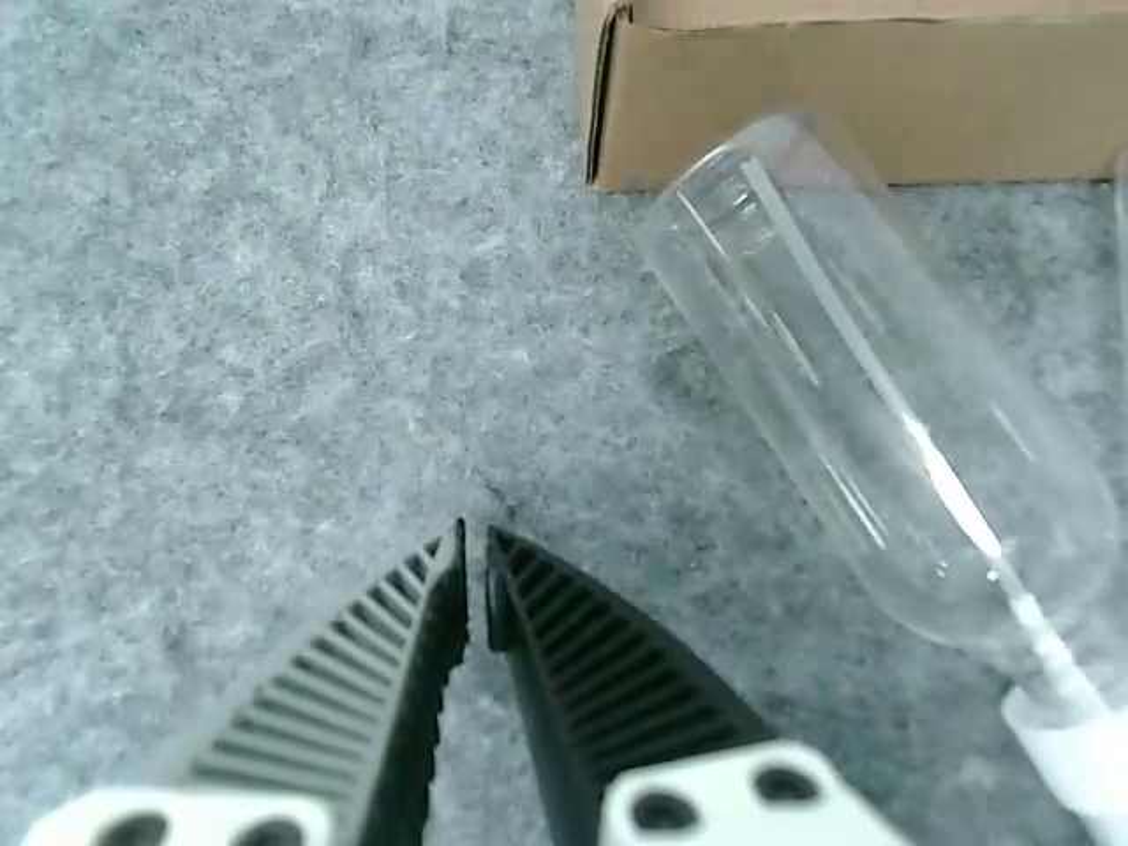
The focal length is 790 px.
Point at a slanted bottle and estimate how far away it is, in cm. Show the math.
Location: (864, 406)
Endpoints: (843, 558), (1044, 397)
Apparent span = sqrt((1044 - 843)**2 + (558 - 397)**2) = 258 px
Physical span ~ 4.9 cm
Distance = focal length * physical span / apparent span = 790 * 4.9 / 258 = 15.0 cm
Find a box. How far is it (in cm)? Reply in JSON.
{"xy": [846, 89], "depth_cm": 14.0}
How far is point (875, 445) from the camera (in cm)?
14.7
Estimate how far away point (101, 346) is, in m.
0.170
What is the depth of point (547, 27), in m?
0.190
